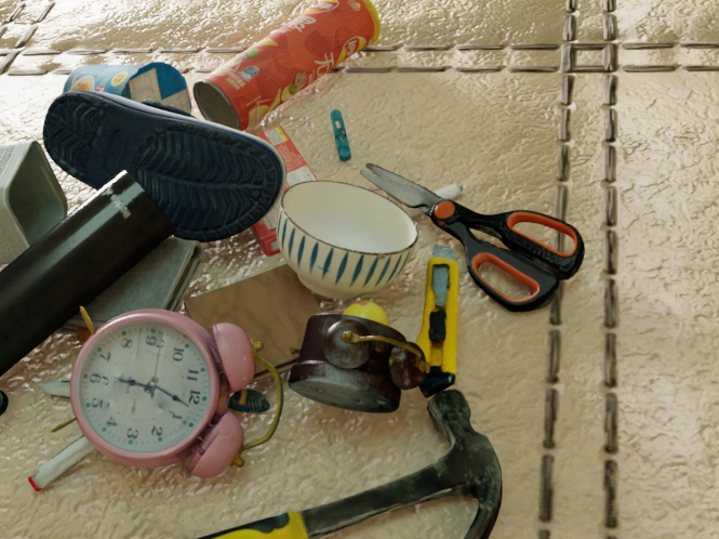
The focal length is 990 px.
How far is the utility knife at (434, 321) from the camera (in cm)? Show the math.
Opposite edges: (439, 245), (435, 394)
Real size parallel to the image plane ≈ 11.6 cm
Size in the image = sqrt((439 - 435)^2 + (394 - 245)^2) = 149 px
Depth = focal length * real size / size in the image = 990 * 11.6 / 149 = 77.1 cm
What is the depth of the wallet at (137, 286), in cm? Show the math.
Opposite edges: (96, 325), (197, 242)
Real size parallel to the image plane ≈ 11.2 cm
Size in the image = sqrt((197 - 96)^2 + (325 - 242)^2) = 131 px
Depth = focal length * real size / size in the image = 990 * 11.2 / 131 = 84.6 cm
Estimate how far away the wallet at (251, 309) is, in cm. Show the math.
Opposite edges: (187, 300), (292, 357)
Real size parallel to the image plane ≈ 9.8 cm
Size in the image = sqrt((292 - 187)^2 + (357 - 300)^2) = 119 px
Depth = focal length * real size / size in the image = 990 * 9.8 / 119 = 81.5 cm
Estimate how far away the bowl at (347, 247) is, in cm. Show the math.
Opposite edges: (277, 239), (417, 239)
Real size parallel to the image plane ≈ 11.6 cm
Size in the image = 417 - 277 = 140 px
Depth = focal length * real size / size in the image = 990 * 11.6 / 140 = 82.0 cm
